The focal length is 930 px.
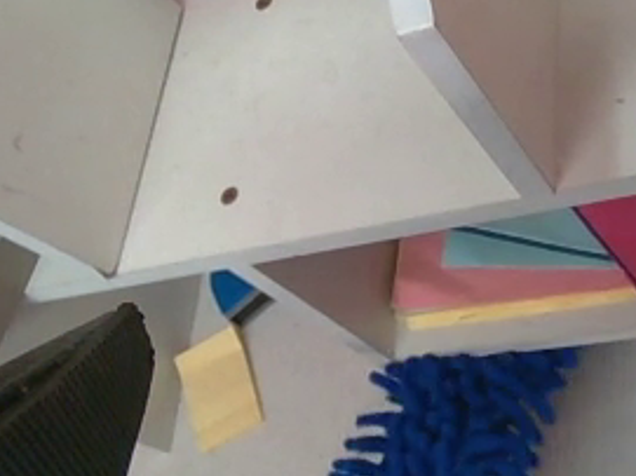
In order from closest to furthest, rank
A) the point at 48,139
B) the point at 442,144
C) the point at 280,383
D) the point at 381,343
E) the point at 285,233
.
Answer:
1. the point at 442,144
2. the point at 285,233
3. the point at 48,139
4. the point at 381,343
5. the point at 280,383

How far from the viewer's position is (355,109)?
0.351 metres

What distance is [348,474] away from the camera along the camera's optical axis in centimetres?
45.6

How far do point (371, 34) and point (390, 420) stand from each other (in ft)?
0.636

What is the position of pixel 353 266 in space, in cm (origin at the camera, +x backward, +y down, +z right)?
(-42.1, 1.3, 1.7)

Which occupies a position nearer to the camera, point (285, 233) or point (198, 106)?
point (285, 233)

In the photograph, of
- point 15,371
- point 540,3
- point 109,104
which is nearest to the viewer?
point 15,371

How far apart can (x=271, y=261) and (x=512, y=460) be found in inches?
6.12

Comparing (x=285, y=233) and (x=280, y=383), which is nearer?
(x=285, y=233)

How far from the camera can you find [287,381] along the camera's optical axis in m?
0.634

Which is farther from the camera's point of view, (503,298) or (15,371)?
(503,298)

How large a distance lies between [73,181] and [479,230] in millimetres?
181

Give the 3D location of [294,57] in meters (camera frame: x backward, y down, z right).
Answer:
(-0.382, -0.074, -0.009)

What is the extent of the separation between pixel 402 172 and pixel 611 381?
25.0 cm

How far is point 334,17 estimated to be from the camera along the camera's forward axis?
1.244 feet

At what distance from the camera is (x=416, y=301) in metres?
0.438

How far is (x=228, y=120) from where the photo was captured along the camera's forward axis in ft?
1.270

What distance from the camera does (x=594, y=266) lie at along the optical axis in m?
0.400

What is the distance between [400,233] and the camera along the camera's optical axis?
12.74 inches

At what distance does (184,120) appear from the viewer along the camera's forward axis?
40.2 centimetres

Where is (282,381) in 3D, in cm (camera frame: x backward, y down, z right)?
(-63.7, 9.6, -2.2)

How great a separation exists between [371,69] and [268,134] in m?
0.049

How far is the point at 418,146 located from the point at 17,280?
0.612 feet
